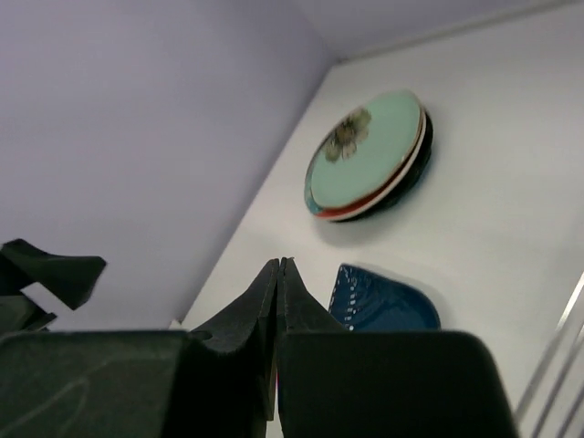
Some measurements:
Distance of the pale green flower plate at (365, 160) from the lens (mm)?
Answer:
526 mm.
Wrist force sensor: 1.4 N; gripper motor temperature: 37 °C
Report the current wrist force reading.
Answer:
The wrist force sensor reads 1.4 N.
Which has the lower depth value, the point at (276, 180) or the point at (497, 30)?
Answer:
The point at (497, 30).
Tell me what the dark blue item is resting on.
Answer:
The dark blue item is resting on a white surface.
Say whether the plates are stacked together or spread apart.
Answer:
The plates are stacked together in a pile.
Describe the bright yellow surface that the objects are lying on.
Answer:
The surface is white, not yellow.
